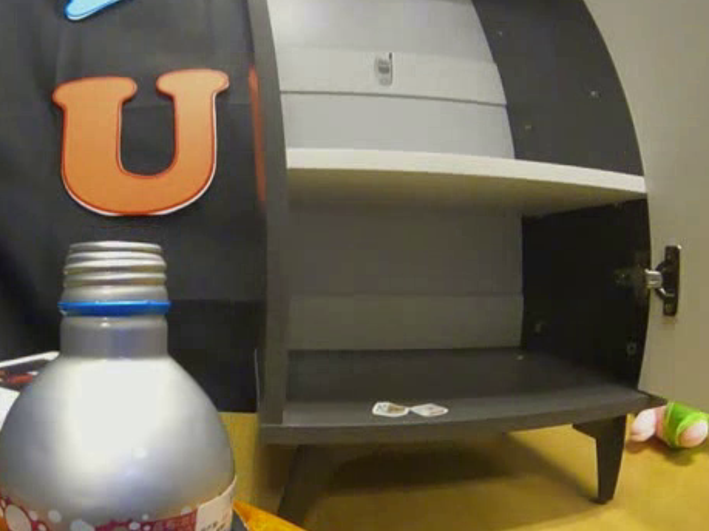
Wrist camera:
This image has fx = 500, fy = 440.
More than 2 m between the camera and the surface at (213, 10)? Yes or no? no
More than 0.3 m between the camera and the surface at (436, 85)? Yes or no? yes
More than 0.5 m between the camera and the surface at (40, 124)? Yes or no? yes
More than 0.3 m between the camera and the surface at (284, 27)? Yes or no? yes
